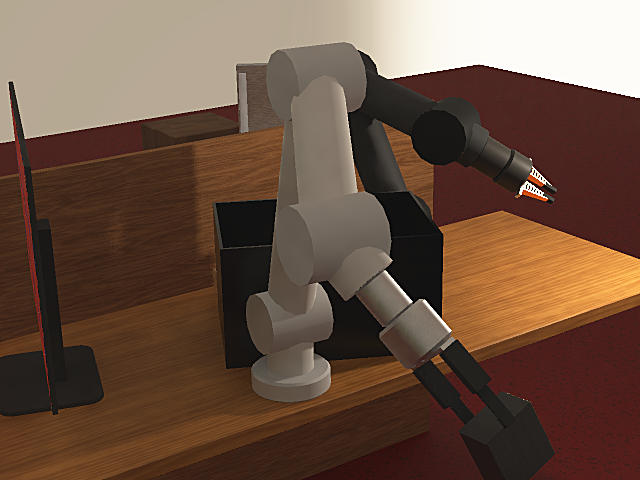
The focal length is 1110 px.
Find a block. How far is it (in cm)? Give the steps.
Location: (508, 444)
Endpoints: (472, 457), (539, 422)
Span in pixels = √((539 - 472)² + (457 - 422)²) = 76 px
Actual span ≈ 9.1 cm
Distance = focal length × actual span / span in pixels = 1110 × 9.1 / 76 = 132.9 cm
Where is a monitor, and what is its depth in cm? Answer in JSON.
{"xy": [29, 366], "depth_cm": 191.8}
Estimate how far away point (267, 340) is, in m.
1.77
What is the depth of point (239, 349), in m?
1.91
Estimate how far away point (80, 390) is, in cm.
182.9
